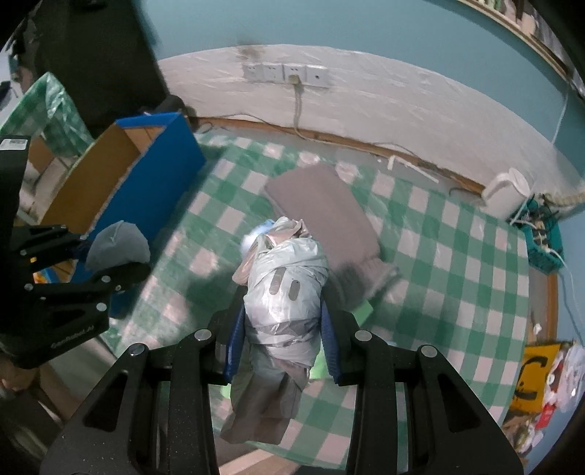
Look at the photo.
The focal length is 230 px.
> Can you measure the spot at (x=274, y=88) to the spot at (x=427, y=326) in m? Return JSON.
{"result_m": 0.906}
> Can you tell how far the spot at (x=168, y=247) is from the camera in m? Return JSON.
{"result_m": 0.283}
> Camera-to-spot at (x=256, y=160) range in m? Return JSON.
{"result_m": 0.345}
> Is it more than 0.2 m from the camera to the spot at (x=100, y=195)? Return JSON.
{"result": true}
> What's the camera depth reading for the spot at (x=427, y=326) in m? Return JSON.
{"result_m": 0.229}
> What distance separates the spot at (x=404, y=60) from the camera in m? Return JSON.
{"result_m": 0.457}
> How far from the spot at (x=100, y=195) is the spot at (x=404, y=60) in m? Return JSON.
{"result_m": 0.897}
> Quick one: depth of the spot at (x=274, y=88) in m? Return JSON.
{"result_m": 0.758}
